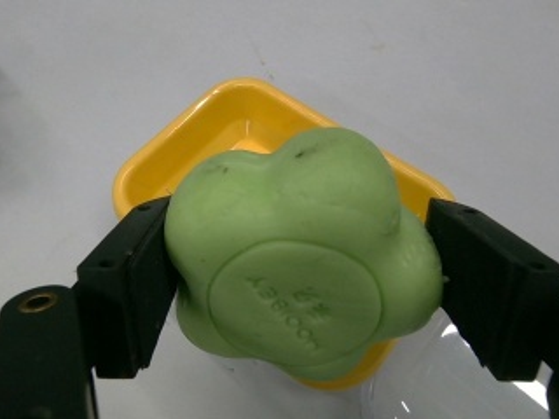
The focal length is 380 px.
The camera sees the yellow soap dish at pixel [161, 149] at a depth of 16.9 cm.
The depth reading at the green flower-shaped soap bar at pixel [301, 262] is 7.2 cm.
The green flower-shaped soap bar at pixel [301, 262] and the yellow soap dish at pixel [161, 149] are 11.9 cm apart.
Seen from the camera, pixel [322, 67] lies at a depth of 23.4 cm.
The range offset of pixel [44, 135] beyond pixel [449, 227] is 13.3 cm.
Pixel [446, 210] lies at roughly 9.0 cm from the camera.
